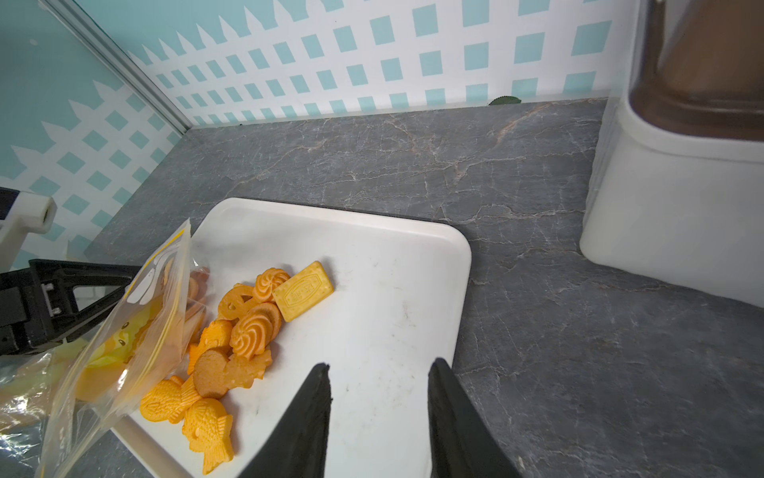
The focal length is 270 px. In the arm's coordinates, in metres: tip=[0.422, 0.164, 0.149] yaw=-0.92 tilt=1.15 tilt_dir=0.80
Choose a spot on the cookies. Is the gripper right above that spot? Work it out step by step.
Cookies: pixel (247, 326)
Spot straight below the gripper: (434, 421)
Gap right in the image ~ -0.165 m
Gap up in the image ~ 0.072 m
Image right, in the arm's axes = (cos(yaw), sin(yaw)) = (cos(-0.92), sin(-0.92)) = (0.606, -0.796)
Image up, in the arm's axes = (-sin(yaw), cos(yaw)) = (0.796, 0.606)
Move = gap right * image right + gap up * image up = -0.165 * (0.606, -0.796) + 0.072 * (0.796, 0.606) = (-0.043, 0.175) m
Goal = tip + move = (0.422, 0.164) + (-0.043, 0.175) = (0.379, 0.339) m
Distance to move = sqrt((-0.043)**2 + 0.175**2) = 0.180 m
Lined up (within 0.02 m)? 0.180 >= 0.02, so no
